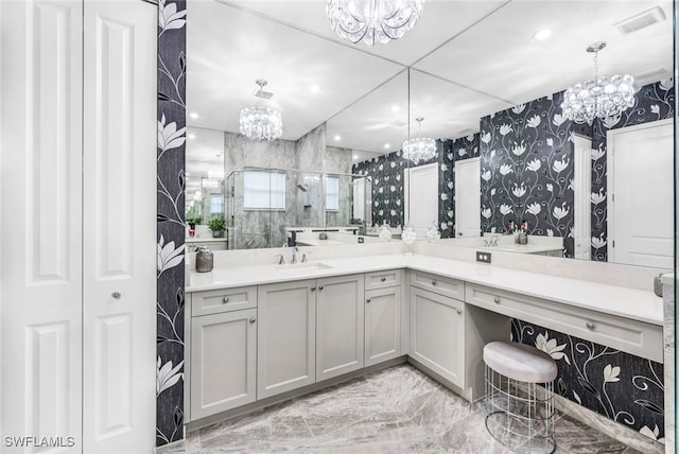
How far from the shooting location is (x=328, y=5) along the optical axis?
1.62 meters

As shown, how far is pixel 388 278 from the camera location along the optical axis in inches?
93.0

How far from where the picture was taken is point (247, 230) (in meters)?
2.28

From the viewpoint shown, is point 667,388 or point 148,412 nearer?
point 667,388

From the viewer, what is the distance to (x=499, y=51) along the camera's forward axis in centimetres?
225

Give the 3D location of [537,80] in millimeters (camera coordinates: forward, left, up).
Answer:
(2109, -1452, 1079)

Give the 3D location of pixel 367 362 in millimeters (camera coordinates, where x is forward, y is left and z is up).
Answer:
(2264, -221, -1066)

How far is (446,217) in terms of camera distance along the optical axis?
2840mm

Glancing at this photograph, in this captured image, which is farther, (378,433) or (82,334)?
(378,433)

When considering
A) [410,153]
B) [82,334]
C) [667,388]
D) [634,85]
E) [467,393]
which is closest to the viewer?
[667,388]

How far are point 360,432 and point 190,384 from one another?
3.39 ft

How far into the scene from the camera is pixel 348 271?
2.13m

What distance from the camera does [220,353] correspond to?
1.71m

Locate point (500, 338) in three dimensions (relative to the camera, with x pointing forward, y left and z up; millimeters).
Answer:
(2150, -1203, -838)

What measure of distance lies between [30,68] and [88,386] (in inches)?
56.1

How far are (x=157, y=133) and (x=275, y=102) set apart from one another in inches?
46.3

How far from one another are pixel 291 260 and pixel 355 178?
41.2 inches

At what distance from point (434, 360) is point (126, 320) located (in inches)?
79.4

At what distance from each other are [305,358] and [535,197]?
2.04 metres

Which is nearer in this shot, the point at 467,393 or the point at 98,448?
the point at 98,448

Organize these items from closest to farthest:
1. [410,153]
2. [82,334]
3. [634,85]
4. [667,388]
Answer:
[667,388]
[82,334]
[634,85]
[410,153]

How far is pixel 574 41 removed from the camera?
187 centimetres

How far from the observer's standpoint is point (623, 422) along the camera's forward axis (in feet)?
5.41
